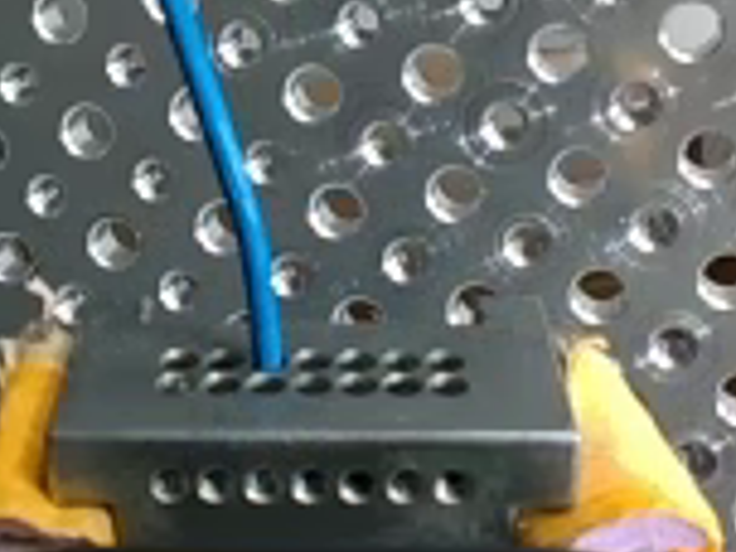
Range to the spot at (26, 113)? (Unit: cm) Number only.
24.5
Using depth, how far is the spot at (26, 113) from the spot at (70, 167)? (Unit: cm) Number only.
1.2
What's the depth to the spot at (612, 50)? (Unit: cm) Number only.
22.6
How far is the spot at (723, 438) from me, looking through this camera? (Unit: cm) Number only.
24.2
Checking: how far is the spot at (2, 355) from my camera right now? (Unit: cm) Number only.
26.0
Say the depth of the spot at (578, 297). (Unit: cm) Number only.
24.1
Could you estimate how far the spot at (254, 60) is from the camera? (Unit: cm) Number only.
23.6
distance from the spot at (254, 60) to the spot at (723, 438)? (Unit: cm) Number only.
9.8
